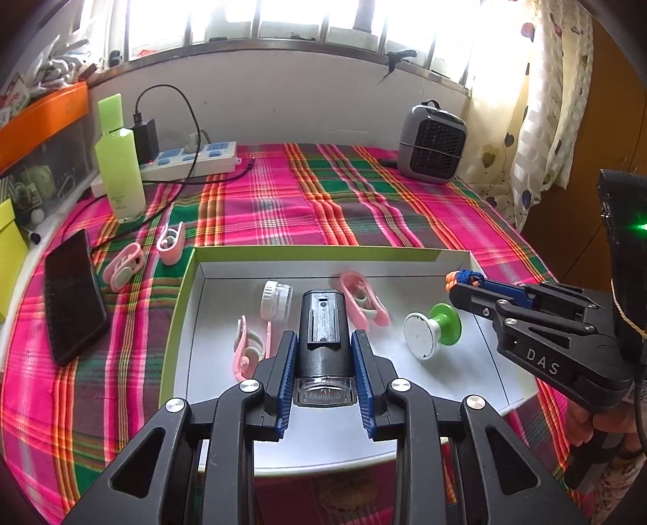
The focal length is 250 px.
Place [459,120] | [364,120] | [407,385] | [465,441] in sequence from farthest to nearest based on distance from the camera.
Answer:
1. [364,120]
2. [459,120]
3. [407,385]
4. [465,441]

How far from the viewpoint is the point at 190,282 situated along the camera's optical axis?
0.16 meters

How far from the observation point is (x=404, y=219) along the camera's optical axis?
0.29 meters

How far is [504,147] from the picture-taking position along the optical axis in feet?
1.67

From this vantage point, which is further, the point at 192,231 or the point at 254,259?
the point at 192,231

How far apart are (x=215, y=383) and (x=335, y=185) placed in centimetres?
28.4

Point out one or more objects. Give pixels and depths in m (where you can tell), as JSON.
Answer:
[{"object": "plaid cloth", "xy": [307, 202], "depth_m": 0.285}, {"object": "black cylinder", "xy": [324, 335], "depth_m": 0.112}, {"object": "green spool", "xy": [433, 333], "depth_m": 0.147}, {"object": "phone", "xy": [75, 295]}, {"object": "box", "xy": [316, 255], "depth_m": 0.186}]

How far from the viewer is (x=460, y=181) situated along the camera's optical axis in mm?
447

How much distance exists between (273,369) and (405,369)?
4.33 inches

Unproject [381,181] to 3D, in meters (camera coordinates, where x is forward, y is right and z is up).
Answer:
(0.364, 0.091, 0.146)

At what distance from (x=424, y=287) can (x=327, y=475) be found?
0.569 ft

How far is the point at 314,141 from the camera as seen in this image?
1.686 feet

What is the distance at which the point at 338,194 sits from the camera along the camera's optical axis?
30.7 centimetres

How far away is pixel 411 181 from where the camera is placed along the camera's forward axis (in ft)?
1.26

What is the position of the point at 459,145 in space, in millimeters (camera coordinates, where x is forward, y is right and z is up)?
(337, 233, 221)

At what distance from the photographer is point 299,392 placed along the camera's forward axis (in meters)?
0.10

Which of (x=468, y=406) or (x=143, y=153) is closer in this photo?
(x=468, y=406)

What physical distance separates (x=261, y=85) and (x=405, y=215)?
39.7 cm
